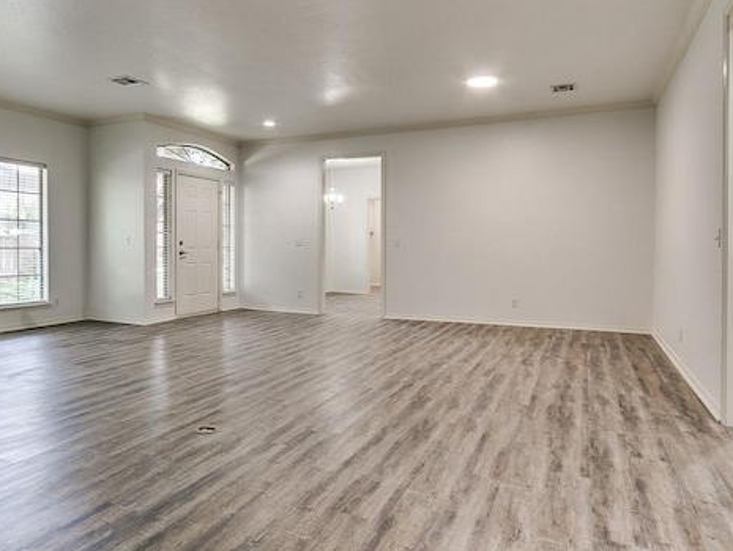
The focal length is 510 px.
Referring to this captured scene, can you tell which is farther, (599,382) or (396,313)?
(396,313)

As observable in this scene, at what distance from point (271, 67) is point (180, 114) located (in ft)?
7.88

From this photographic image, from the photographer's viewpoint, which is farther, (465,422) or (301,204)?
(301,204)

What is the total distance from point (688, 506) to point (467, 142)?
543 centimetres

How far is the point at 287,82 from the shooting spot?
202 inches

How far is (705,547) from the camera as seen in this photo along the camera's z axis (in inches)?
75.7

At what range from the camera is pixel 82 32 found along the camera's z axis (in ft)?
12.5

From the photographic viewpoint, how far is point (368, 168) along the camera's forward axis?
36.9 ft

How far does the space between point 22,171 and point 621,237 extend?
7.46 m

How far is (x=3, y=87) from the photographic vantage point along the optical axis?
5276mm

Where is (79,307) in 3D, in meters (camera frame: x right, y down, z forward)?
(-3.99, 0.43, 6.94)

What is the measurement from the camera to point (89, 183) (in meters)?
6.91

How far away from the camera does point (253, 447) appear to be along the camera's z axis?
2733 mm

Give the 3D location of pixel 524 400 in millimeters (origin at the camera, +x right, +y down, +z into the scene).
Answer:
(1091, 857, 3625)

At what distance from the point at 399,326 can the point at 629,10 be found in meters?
4.31

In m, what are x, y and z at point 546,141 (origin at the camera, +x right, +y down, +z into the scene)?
(2.28, -1.72, 6.48)

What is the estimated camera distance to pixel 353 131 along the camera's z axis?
7.43 m

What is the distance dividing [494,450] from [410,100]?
429 centimetres

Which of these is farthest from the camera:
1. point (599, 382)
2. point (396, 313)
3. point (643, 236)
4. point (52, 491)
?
point (396, 313)

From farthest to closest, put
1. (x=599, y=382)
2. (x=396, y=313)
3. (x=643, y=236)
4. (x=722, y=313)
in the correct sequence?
(x=396, y=313) > (x=643, y=236) > (x=599, y=382) > (x=722, y=313)

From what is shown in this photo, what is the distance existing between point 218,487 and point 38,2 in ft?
11.0

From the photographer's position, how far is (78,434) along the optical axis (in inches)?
113

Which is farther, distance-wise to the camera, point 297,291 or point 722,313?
point 297,291
